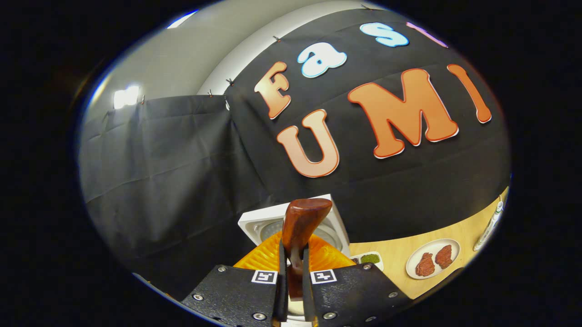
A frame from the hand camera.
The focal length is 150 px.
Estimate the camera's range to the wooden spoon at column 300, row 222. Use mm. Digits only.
88
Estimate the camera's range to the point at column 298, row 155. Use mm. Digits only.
760
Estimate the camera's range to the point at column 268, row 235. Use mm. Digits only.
310
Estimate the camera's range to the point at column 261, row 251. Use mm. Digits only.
94
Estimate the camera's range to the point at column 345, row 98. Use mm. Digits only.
493
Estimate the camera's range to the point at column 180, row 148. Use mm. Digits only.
670
